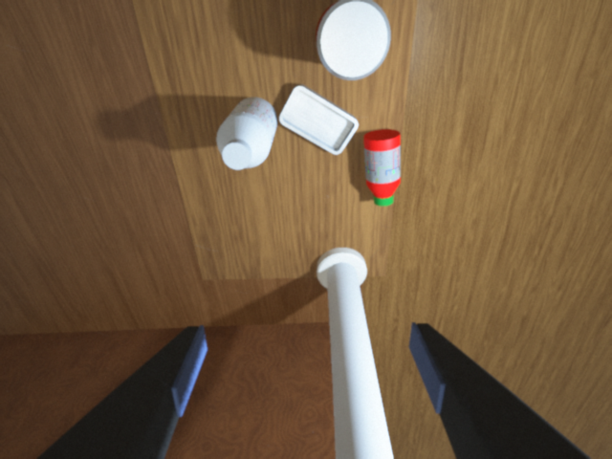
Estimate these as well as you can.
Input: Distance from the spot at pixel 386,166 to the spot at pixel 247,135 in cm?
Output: Approx. 20.3 cm
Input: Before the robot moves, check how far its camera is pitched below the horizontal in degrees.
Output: Approx. 58 degrees
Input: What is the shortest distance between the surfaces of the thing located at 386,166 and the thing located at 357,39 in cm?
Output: Approx. 9.0 cm
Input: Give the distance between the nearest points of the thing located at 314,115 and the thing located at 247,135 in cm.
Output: Approx. 0.5 cm
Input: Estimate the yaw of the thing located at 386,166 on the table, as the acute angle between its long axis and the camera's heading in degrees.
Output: Approx. 9 degrees
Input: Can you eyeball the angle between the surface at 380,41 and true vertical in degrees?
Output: Approx. 90 degrees
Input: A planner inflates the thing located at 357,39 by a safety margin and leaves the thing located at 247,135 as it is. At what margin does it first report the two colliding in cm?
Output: Approx. 9.3 cm
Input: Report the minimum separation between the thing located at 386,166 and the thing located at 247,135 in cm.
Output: Approx. 12.3 cm
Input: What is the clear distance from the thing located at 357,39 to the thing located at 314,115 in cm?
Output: Approx. 4.0 cm
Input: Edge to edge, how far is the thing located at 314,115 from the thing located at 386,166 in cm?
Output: Approx. 1.4 cm
